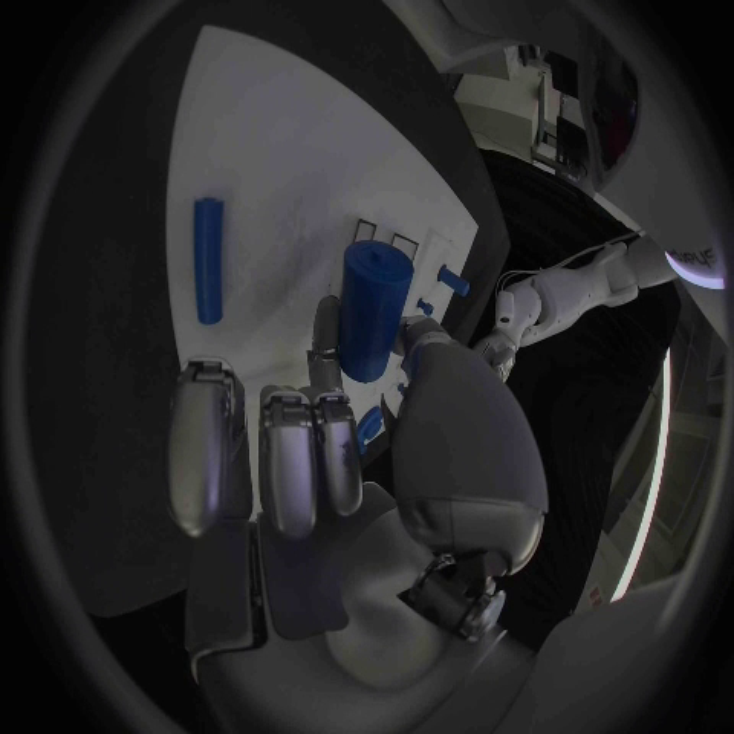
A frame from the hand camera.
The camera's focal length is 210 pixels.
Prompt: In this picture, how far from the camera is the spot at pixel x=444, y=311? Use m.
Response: approx. 0.346 metres

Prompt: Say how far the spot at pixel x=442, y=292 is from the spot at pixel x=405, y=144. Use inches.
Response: approx. 7.8 inches

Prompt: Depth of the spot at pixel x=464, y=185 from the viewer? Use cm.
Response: approx. 21.0 centimetres

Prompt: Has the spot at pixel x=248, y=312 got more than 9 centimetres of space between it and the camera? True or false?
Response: true

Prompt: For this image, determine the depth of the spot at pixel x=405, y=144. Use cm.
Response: approx. 13.3 centimetres

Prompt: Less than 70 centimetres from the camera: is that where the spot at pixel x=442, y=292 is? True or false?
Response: true

